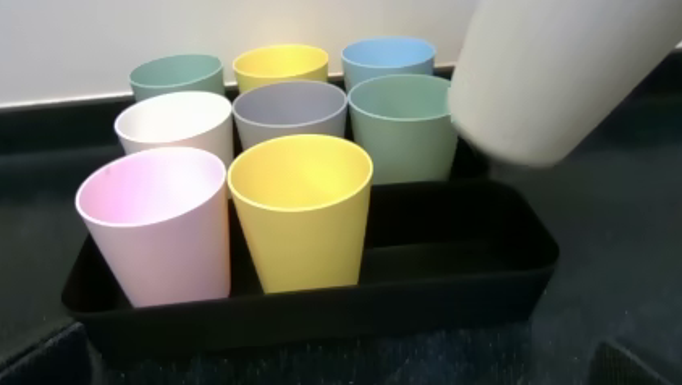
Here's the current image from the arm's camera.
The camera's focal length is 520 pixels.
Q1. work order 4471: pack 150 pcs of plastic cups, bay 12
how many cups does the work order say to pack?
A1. The work order says to pack 150 pcs.

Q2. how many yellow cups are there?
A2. two

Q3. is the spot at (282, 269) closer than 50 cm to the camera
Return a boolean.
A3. true

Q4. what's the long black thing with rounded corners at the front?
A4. a black tray

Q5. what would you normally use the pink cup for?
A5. It's normally used for holding a drink.

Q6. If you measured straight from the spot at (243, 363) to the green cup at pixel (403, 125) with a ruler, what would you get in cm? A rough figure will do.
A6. 18

